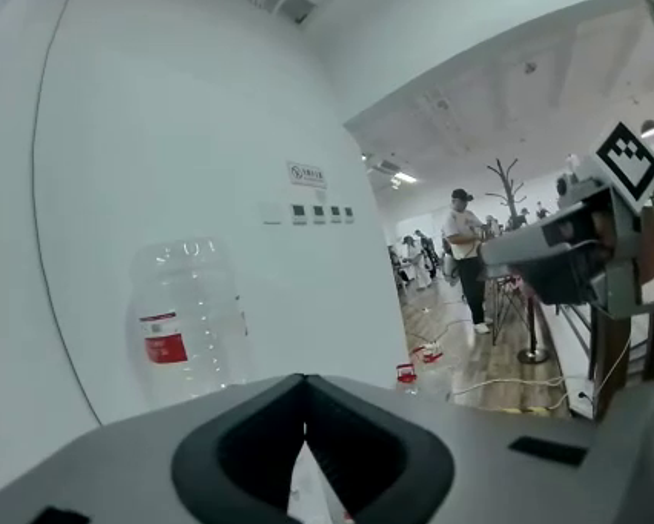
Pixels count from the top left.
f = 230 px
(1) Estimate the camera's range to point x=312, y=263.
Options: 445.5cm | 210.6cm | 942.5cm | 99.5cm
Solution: 99.5cm
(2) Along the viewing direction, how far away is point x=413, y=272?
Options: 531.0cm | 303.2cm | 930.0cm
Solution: 531.0cm
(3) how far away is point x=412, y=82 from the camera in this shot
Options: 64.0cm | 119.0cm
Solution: 119.0cm
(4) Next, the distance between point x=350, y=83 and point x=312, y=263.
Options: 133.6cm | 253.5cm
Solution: 133.6cm
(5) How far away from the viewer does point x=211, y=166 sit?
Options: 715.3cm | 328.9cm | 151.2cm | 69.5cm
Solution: 69.5cm
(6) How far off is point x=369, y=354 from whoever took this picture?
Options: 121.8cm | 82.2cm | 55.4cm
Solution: 121.8cm
